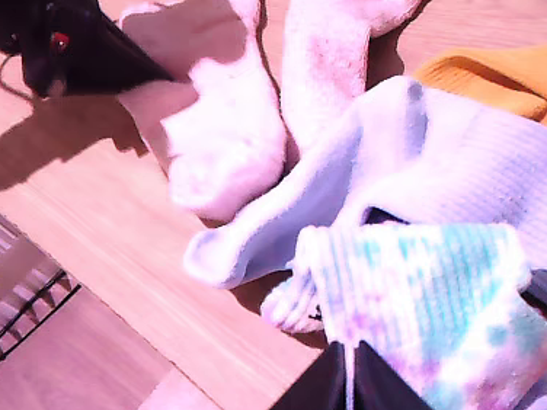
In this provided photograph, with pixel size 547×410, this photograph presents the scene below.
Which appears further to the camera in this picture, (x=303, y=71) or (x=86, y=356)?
(x=86, y=356)

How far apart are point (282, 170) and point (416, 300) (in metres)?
0.159

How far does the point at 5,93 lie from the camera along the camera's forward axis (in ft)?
1.678

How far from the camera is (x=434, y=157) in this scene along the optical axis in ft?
0.958

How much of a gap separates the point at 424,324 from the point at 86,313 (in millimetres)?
1241

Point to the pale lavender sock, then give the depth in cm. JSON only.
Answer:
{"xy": [489, 182], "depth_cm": 27.4}

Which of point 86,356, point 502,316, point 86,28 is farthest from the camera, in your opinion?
point 86,356

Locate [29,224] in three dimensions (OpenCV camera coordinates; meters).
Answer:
(-0.147, 0.012, 0.418)

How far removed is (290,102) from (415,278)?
0.570ft

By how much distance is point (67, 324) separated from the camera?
1.373 m

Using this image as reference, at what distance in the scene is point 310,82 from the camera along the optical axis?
0.371 meters

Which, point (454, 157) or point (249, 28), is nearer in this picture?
point (454, 157)

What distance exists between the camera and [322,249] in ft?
0.771

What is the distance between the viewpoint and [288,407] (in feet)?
0.326

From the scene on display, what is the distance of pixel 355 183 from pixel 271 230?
0.045 m

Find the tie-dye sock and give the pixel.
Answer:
(445, 323)

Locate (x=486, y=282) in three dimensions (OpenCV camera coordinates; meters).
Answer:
(0.075, 0.027, 0.226)

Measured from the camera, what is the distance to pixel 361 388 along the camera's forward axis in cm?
10.6

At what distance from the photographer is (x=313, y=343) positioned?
11.84 inches
